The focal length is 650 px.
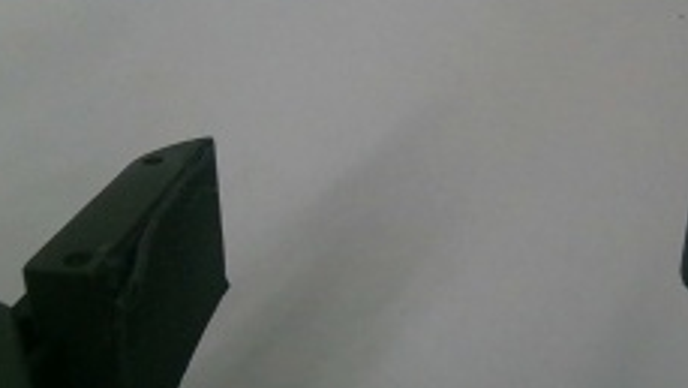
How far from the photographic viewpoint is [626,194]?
0.18 m

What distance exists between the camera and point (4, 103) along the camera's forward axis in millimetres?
158

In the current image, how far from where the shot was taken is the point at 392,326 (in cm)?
15.2

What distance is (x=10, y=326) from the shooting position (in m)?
0.07

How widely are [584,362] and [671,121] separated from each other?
0.285 feet

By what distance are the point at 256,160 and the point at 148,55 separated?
0.04 m

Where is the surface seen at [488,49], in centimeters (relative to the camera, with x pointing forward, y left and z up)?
(19.4, -4.4, 4.4)

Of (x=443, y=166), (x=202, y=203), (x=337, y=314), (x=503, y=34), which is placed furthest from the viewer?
(x=503, y=34)

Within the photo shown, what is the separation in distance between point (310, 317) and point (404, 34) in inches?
3.49

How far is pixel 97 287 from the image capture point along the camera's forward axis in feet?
0.22

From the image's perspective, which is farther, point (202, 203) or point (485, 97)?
point (485, 97)

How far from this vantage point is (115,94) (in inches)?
6.45

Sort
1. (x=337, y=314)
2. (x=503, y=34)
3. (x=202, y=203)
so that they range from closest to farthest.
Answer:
1. (x=202, y=203)
2. (x=337, y=314)
3. (x=503, y=34)

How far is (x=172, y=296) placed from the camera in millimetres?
82

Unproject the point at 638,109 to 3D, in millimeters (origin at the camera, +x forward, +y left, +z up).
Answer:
(196, -92, 26)

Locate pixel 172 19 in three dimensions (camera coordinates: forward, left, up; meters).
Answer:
(0.176, 0.045, 0.047)

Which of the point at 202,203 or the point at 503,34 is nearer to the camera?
the point at 202,203

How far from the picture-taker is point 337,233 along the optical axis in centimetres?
16.0

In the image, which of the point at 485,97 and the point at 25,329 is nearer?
the point at 25,329

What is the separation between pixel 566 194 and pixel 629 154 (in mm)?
28

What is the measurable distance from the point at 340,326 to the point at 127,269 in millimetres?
85

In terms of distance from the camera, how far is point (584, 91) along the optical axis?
0.638 feet

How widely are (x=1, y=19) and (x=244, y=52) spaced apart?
2.36 inches
